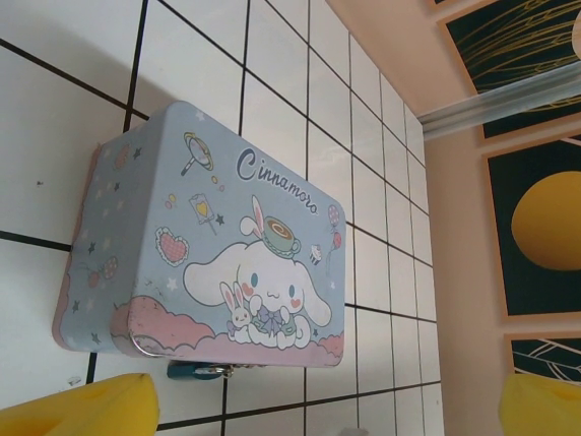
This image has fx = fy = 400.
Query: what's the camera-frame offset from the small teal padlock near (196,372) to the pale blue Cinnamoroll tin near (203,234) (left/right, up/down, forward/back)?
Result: Right 1.7 cm, up 8.3 cm, back 4.0 cm
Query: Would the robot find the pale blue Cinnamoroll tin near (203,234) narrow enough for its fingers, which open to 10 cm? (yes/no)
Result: No
